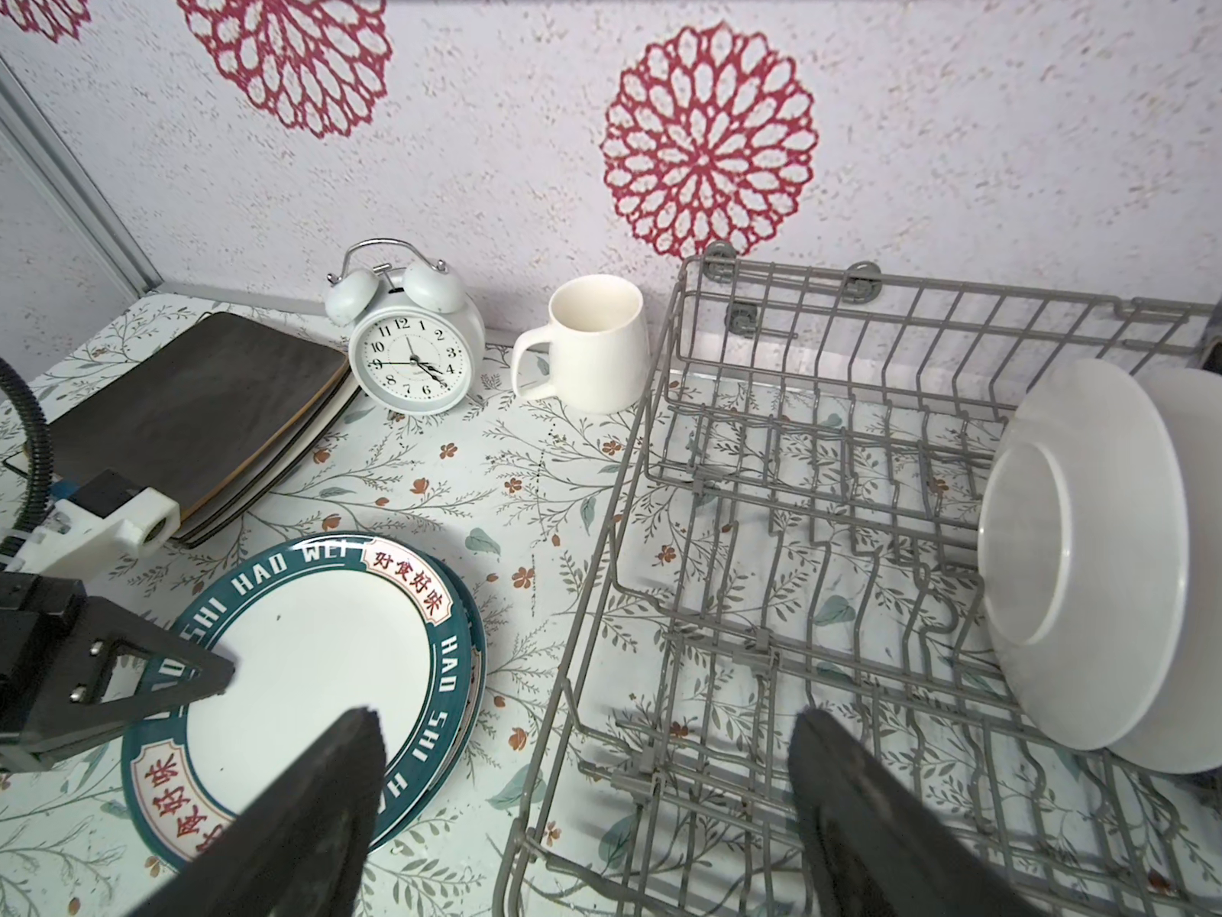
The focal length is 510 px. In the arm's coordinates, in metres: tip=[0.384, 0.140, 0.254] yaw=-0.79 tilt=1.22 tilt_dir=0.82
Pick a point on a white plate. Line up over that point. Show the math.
White plate: at (1084, 529)
Where the gripper would land: (630, 887)
Offset right in the image ≈ 0.216 m
Offset up in the image ≈ 0.110 m
Image right, in the arm's axes = (cos(yaw), sin(yaw)) = (cos(-0.79), sin(-0.79)) = (0.704, -0.710)
Image up, in the arm's axes = (-sin(yaw), cos(yaw)) = (0.710, 0.704)
Move = offset right × image right + offset up × image up = 0.216 × (0.704, -0.710) + 0.110 × (0.710, 0.704) = (0.230, -0.076) m
Target = tip + move = (0.384, 0.140) + (0.230, -0.076) = (0.614, 0.064) m
Distance to move = √(0.230² + (-0.076)²) = 0.242 m
Lined up before the move (within 0.02 m)? 0.242 ≥ 0.02, so no
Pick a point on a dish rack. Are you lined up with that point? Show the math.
Dish rack: at (779, 571)
Where the gripper would land: (630, 887)
Offset right in the image ≈ 0.115 m
Offset up in the image ≈ 0.169 m
Image right, in the arm's axes = (cos(yaw), sin(yaw)) = (cos(-0.79), sin(-0.79)) = (0.704, -0.710)
Image up, in the arm's axes = (-sin(yaw), cos(yaw)) = (0.710, 0.704)
Move = offset right × image right + offset up × image up = 0.115 × (0.704, -0.710) + 0.169 × (0.710, 0.704) = (0.201, 0.037) m
Target = tip + move = (0.384, 0.140) + (0.201, 0.037) = (0.585, 0.177) m
Distance to move = √(0.201² + 0.037²) = 0.204 m
Lined up (within 0.02 m)? 0.204 ≥ 0.02, so no
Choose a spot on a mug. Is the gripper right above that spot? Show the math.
Mug: at (596, 338)
Where the gripper would land: (630, 887)
Offset right in the image ≈ -0.011 m
Offset up in the image ≈ 0.316 m
Image right, in the arm's axes = (cos(yaw), sin(yaw)) = (cos(-0.79), sin(-0.79)) = (0.704, -0.710)
Image up, in the arm's axes = (-sin(yaw), cos(yaw)) = (0.710, 0.704)
Move = offset right × image right + offset up × image up = -0.011 × (0.704, -0.710) + 0.316 × (0.710, 0.704) = (0.217, 0.230) m
Target = tip + move = (0.384, 0.140) + (0.217, 0.230) = (0.601, 0.370) m
Distance to move = √(0.217² + 0.230²) = 0.316 m
Lined up (within 0.02 m)? 0.316 ≥ 0.02, so no
